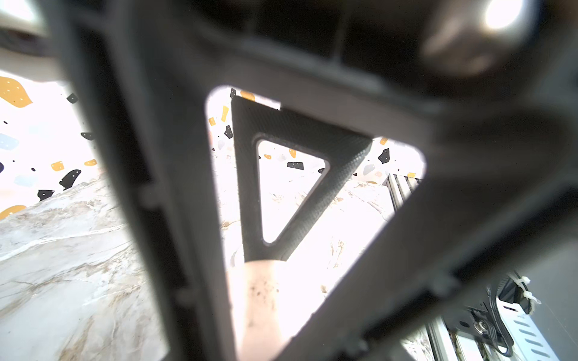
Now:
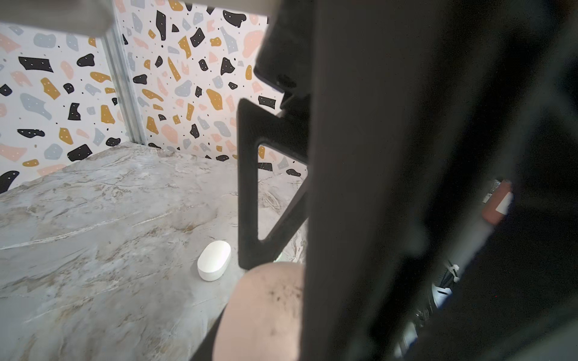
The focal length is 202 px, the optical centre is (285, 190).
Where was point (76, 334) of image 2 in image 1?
[125, 319]
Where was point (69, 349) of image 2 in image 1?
[120, 333]
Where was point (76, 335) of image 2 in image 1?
[126, 321]
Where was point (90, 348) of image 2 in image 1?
[138, 334]
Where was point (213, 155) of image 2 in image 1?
hidden
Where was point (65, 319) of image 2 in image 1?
[116, 304]
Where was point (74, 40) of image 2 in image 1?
hidden
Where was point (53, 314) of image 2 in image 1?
[107, 298]
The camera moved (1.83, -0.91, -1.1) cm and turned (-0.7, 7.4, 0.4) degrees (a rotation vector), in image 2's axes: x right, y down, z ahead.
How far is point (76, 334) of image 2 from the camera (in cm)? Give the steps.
Same point in image 1: (125, 319)
Lens distortion: small, but non-square pixels can throw off triangulation
Depth by eye ≈ 23.1 cm
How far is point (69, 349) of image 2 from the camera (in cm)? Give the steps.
Same point in image 1: (120, 333)
Lens distortion: small, but non-square pixels can throw off triangulation
Depth by eye ≈ 21.9 cm
